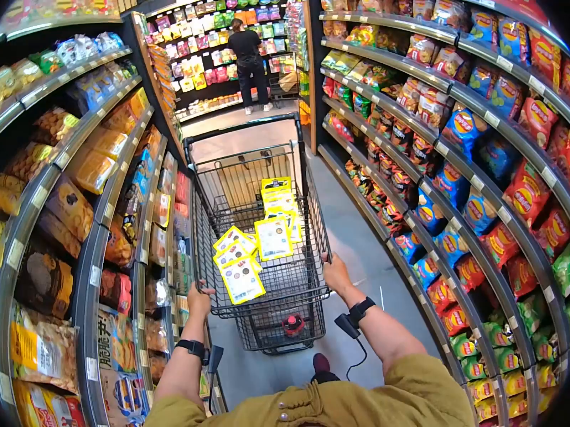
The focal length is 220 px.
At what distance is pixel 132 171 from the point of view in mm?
1143

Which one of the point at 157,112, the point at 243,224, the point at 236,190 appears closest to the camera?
the point at 236,190

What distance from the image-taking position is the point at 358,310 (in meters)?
0.42

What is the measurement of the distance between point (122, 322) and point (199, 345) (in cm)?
44.4

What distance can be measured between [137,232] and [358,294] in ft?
3.16

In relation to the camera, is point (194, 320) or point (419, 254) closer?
point (194, 320)

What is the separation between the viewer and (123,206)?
912 millimetres

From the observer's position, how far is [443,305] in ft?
3.04

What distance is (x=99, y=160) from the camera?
29.32 inches

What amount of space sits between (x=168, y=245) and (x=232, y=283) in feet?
2.43

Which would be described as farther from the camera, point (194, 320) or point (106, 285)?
point (106, 285)

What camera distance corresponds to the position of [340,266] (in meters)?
0.52

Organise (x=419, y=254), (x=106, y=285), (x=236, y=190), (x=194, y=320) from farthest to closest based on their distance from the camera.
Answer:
(x=419, y=254), (x=236, y=190), (x=106, y=285), (x=194, y=320)

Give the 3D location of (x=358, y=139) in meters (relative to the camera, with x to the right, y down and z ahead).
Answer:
(0.698, -0.693, 1.898)

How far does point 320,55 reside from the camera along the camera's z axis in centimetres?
146.1

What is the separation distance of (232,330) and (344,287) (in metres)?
1.12

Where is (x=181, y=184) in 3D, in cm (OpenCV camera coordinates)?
(-89.9, -25.1, 174.7)

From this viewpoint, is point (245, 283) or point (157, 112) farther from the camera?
point (157, 112)

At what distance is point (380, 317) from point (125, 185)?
1.37 metres

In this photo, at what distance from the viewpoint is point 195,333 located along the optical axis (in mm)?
398

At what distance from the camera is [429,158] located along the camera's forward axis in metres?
0.95

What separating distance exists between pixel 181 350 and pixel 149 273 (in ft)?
2.84

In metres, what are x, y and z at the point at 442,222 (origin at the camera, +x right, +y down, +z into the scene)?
(0.836, 0.049, 0.945)
